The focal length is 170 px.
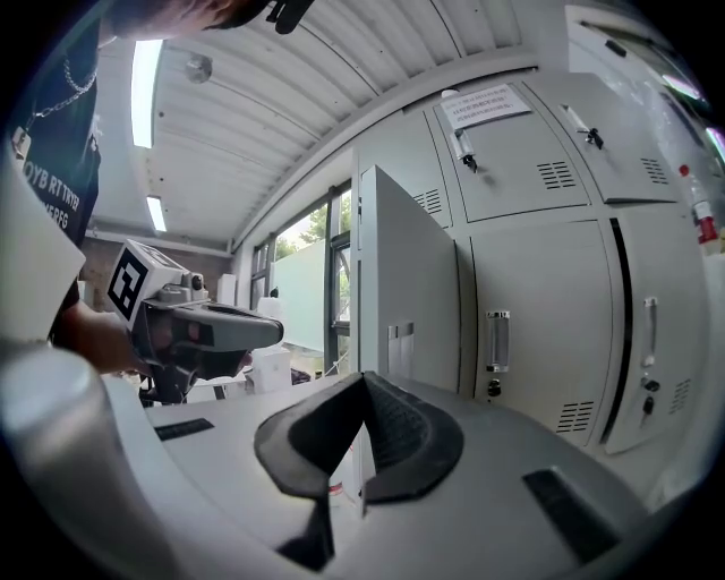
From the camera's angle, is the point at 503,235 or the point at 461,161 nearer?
the point at 503,235

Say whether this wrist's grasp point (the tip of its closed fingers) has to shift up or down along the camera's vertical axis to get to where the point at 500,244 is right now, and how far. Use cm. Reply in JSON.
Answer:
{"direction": "up", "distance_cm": 13.7}

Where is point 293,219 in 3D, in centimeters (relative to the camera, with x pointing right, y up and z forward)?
(-109.3, 109.1, 245.9)

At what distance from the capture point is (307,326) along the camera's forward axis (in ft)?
7.088

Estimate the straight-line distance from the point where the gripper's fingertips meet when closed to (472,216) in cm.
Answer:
35.5

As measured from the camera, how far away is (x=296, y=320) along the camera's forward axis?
2.318 meters

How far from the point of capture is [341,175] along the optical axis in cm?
166.7

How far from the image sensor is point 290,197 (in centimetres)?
196.1

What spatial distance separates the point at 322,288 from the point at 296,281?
1.935ft

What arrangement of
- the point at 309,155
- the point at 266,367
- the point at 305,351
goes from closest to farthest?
the point at 266,367
the point at 309,155
the point at 305,351

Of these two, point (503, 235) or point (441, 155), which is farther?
point (441, 155)

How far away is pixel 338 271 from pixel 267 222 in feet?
5.546

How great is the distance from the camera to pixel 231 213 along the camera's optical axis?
8.164 ft

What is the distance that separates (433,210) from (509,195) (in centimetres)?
16.1

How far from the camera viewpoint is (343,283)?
185.0cm

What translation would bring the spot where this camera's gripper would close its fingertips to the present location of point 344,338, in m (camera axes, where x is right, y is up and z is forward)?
(-0.201, -0.486, 1.721)

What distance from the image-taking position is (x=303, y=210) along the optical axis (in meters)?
2.292

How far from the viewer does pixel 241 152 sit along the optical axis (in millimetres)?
1375

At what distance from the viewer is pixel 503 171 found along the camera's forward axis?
0.253 meters

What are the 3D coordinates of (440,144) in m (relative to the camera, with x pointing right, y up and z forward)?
(0.188, 0.358, 0.328)

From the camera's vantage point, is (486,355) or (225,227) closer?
(486,355)

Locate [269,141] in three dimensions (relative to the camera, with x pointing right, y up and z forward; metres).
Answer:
(-1.007, 1.573, 1.341)

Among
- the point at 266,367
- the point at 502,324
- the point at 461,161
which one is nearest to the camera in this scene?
the point at 502,324

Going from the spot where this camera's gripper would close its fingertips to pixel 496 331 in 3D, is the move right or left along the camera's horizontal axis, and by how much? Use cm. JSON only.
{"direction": "right", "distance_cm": 25.0}

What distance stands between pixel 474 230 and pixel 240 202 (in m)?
3.216

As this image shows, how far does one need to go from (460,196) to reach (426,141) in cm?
20.2

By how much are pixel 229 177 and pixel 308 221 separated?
4.174 feet
